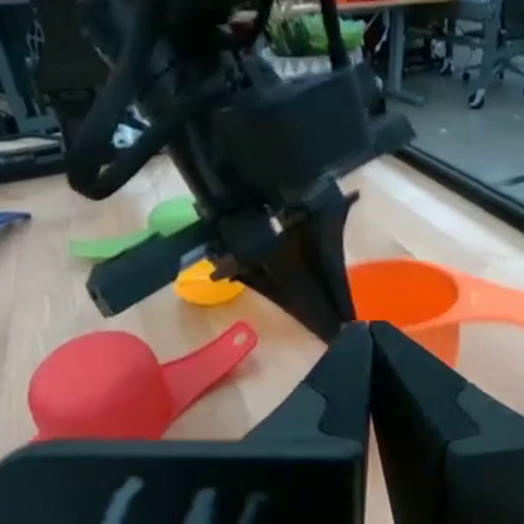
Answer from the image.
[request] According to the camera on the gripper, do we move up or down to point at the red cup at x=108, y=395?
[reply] Down
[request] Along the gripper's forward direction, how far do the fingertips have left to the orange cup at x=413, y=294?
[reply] Approx. 173 millimetres
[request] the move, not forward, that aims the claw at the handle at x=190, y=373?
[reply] 93 millimetres left / 123 millimetres down
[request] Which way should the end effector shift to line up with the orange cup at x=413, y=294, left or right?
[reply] Right
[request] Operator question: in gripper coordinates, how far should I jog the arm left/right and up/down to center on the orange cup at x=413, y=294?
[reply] 47 millimetres right / 68 millimetres down
